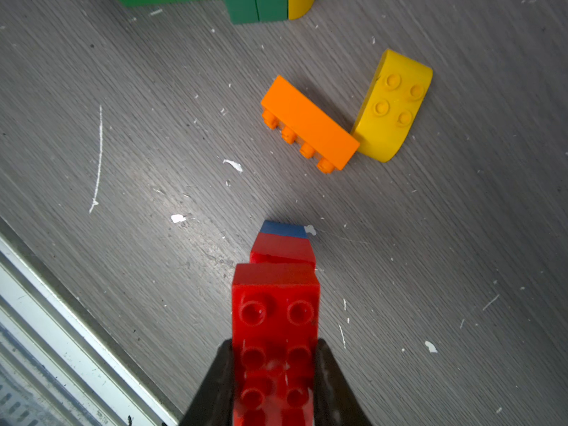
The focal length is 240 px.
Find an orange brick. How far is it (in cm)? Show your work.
Position in the image: (304, 123)
Endpoints: (266, 94), (347, 162)
Size in pixels = sqrt((347 - 266)**2 + (162 - 94)**2) = 106 px
Physical size ~ 6.2 cm
Depth = focal length * physical size / size in pixels = 240 * 6.2 / 106 = 14.0 cm
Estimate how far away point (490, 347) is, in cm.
19.1
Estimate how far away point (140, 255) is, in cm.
19.6
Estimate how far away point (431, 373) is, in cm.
19.7
